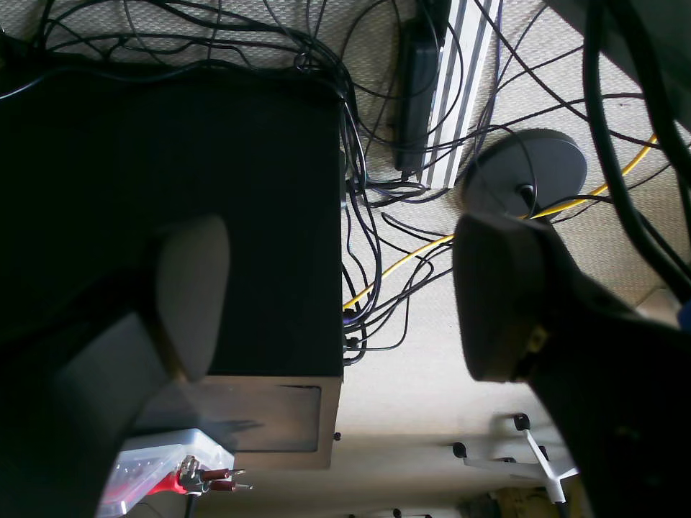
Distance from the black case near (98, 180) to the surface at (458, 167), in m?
0.545
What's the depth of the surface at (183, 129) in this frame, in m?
0.460
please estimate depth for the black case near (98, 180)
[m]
0.391
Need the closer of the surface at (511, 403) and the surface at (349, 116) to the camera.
surface at (349, 116)
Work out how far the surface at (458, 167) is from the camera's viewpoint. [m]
0.691
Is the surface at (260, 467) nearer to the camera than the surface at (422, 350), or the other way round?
surface at (260, 467)
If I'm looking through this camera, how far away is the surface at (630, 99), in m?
0.608
